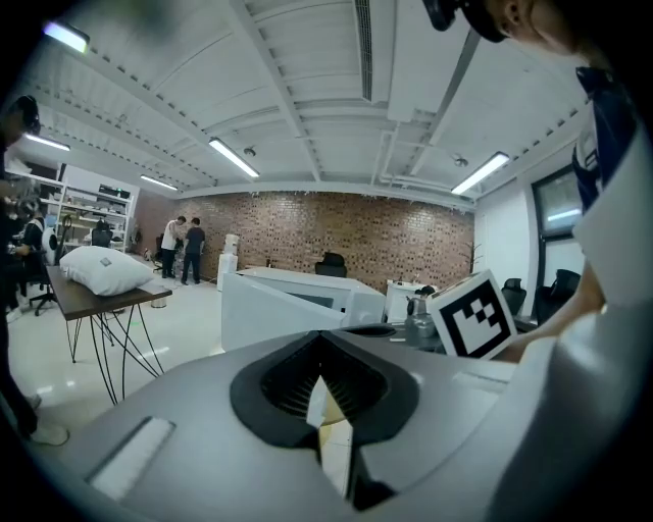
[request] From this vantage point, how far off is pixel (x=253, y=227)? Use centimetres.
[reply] approx. 349.8 cm
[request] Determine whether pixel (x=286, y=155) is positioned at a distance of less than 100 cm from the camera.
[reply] no
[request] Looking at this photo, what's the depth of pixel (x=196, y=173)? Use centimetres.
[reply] approx. 313.0 cm
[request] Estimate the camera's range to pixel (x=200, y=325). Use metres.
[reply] approx. 1.672 m
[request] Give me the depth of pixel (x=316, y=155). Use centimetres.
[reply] approx. 259.5 cm
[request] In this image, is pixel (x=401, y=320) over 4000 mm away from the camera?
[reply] no
